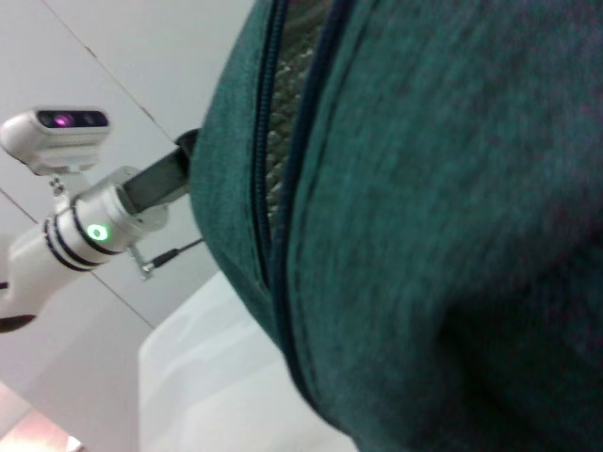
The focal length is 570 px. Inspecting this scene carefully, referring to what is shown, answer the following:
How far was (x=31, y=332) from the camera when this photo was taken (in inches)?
52.67

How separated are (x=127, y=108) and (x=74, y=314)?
1.627 feet

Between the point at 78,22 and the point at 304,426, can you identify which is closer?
the point at 304,426

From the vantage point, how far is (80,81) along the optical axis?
120.1 centimetres

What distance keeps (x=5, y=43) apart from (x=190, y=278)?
2.060 ft

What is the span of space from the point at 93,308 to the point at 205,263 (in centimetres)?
27.9

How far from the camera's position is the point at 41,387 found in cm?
138.3

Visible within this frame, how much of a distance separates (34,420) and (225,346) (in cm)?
225.6

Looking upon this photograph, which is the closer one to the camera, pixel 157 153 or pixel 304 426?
pixel 304 426

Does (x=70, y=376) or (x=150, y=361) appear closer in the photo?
(x=150, y=361)

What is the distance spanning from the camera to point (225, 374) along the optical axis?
18.72 inches

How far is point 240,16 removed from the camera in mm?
1205

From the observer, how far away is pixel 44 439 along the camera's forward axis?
7.751 feet

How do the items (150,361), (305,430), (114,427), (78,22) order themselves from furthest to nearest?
(114,427)
(78,22)
(150,361)
(305,430)

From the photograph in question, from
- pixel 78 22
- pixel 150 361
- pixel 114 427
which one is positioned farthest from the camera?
pixel 114 427

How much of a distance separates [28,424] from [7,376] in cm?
121.8

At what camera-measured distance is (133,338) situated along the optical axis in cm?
138.7

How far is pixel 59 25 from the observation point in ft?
3.807

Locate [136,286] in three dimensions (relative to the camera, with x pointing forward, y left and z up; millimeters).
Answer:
(1350, 405, -138)

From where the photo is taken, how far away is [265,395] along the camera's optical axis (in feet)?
1.347

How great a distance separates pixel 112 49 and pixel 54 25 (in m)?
0.117

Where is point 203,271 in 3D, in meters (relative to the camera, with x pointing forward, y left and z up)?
(1.370, 0.250, -0.105)

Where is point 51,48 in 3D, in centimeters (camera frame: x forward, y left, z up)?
(117.2, 52.2, 36.6)
